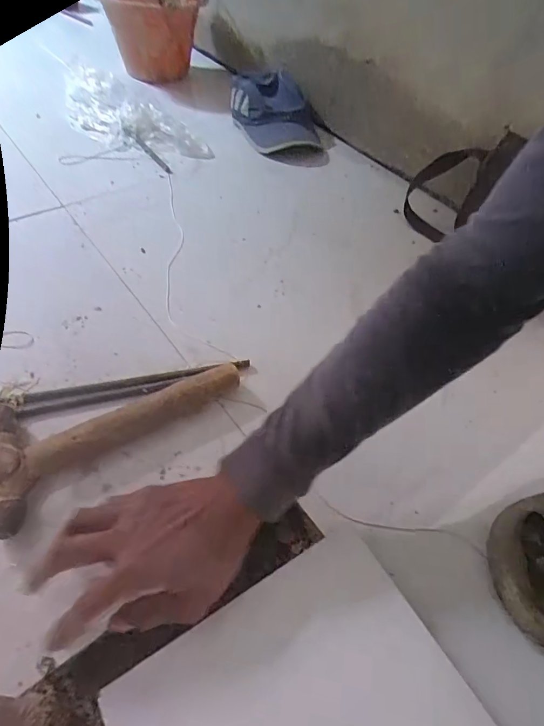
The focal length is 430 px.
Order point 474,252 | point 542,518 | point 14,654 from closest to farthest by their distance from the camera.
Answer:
point 474,252, point 14,654, point 542,518

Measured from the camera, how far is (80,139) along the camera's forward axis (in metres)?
0.88

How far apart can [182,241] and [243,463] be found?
451 mm

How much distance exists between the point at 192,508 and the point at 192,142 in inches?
30.18

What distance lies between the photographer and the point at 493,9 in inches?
20.22

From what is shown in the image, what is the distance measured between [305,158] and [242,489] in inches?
29.57

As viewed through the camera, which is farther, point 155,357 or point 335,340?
point 335,340

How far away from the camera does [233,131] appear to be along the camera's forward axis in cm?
89.6

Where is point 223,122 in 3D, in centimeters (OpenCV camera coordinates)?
(-10.4, -51.5, 92.2)

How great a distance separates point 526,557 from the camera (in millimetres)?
386

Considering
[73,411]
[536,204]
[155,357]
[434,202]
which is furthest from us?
[434,202]

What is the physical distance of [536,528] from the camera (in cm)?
39.9

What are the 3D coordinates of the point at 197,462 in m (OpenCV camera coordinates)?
(-0.078, 0.104, 0.448)

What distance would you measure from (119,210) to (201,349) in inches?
13.97

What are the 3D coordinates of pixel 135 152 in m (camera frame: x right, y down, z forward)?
(-0.269, -0.414, 0.845)

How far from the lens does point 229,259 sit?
656 millimetres

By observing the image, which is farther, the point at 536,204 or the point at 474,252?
the point at 474,252

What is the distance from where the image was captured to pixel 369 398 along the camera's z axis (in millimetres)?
343

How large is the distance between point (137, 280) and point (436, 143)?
577 millimetres

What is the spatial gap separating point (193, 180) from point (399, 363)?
0.63 metres

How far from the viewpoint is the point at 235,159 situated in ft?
2.83

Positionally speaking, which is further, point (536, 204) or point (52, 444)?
point (52, 444)

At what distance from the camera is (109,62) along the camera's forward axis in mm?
1100
